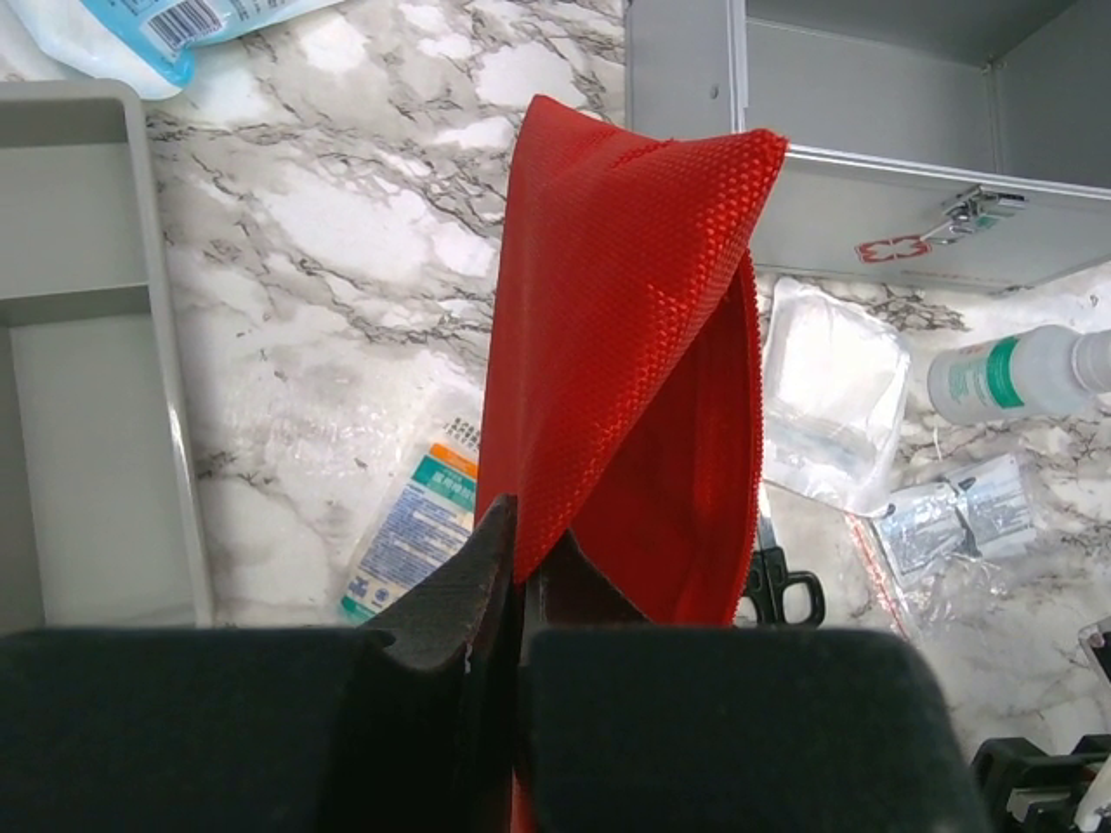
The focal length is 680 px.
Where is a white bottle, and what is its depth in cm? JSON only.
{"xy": [1051, 368], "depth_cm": 32.6}
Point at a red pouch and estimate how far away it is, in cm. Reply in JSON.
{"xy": [622, 417], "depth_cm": 9.5}
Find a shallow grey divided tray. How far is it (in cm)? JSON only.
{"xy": [101, 547], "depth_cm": 28.5}
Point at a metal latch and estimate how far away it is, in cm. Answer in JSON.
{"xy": [974, 212], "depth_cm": 28.7}
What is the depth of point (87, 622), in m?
0.280
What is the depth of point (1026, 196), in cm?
28.0
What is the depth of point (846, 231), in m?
0.322
